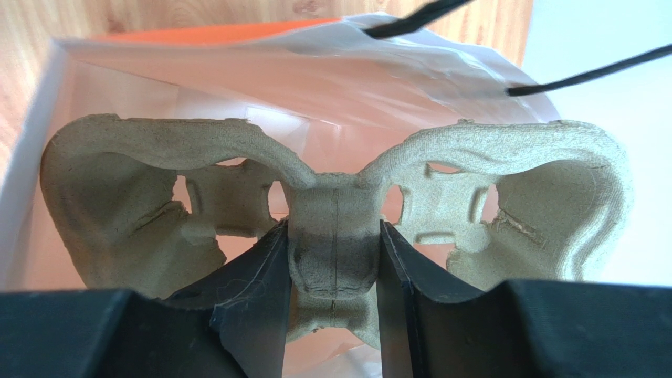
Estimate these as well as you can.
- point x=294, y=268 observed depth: 4.9 inches
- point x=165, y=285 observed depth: 6.2 inches
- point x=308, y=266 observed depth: 4.9 inches
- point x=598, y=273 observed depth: 5.1 inches
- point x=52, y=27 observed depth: 9.2 inches
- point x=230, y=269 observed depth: 3.5 inches
